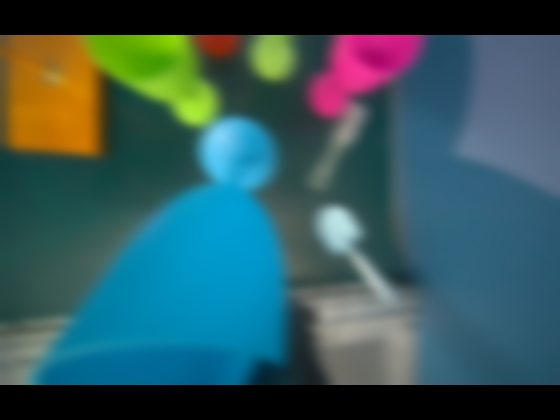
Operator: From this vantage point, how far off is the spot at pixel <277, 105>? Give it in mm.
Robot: About 356 millimetres
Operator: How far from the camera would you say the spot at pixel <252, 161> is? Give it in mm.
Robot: About 178 millimetres
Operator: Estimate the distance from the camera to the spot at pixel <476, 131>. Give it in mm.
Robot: About 286 millimetres
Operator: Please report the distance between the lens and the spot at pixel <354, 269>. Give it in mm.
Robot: About 395 millimetres
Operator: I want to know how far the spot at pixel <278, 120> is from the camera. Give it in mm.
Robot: About 358 millimetres
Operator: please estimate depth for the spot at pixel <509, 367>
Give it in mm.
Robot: About 265 millimetres
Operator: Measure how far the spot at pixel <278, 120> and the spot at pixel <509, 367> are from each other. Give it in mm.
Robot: About 475 millimetres
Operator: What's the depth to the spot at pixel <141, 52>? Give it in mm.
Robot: About 225 millimetres
